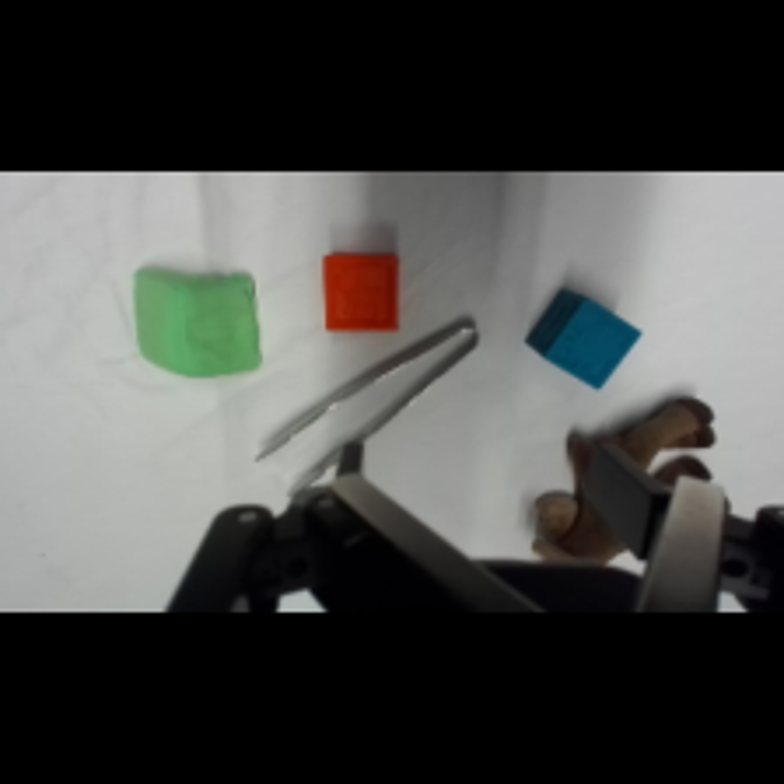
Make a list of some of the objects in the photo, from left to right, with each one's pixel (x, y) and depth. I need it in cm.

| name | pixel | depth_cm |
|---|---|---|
| green block | [190, 327] | 33.2 |
| red cube | [362, 292] | 31.8 |
| metal tweezers | [463, 327] | 37.7 |
| brown stuffed toy | [568, 526] | 42.9 |
| blue cube | [579, 337] | 33.6 |

